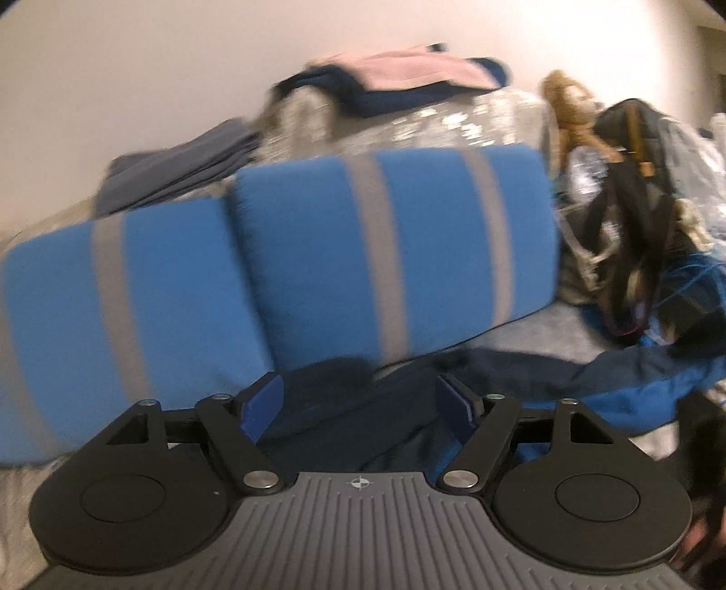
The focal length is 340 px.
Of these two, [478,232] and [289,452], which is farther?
[478,232]

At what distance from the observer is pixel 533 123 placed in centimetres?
57.2

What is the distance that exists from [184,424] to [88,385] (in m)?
0.36

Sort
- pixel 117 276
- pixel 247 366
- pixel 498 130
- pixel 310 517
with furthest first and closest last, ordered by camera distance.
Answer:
pixel 498 130, pixel 247 366, pixel 117 276, pixel 310 517

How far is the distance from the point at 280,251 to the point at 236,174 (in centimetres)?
13.3

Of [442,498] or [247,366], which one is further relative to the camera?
[247,366]

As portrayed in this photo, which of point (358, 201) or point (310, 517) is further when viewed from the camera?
point (358, 201)

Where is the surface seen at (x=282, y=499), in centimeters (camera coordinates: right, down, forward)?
(-1.5, 3.7, 5.4)

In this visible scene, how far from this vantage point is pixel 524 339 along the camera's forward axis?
51.3 cm

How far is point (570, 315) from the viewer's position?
53.9cm

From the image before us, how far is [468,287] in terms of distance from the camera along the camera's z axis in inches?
18.99

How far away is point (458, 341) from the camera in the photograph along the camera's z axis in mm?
504

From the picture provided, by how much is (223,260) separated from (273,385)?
328 millimetres

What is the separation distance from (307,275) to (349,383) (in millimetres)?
148

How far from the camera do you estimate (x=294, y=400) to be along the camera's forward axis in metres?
0.40

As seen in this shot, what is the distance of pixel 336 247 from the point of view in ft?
1.37

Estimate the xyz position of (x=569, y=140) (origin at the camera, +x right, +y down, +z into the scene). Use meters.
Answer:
(0.513, -0.402, 0.641)

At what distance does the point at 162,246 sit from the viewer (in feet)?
1.18

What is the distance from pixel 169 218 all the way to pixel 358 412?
0.35m

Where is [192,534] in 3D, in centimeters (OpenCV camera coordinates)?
(-2.9, 3.9, 4.1)

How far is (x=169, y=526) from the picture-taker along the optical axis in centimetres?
4.2

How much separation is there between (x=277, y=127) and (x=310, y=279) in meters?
0.26

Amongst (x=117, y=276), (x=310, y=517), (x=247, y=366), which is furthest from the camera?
(x=247, y=366)
